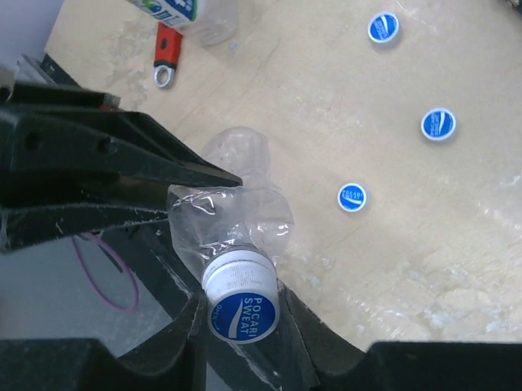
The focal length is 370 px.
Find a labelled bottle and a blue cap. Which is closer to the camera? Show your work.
Labelled bottle: pixel (230, 222), depth ≈ 17.1 cm
Blue cap: pixel (439, 119), depth ≈ 33.6 cm
Depths: 17.1 < 33.6
Answer: labelled bottle
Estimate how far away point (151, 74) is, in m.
0.517
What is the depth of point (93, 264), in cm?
57.2
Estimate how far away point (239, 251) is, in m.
0.149
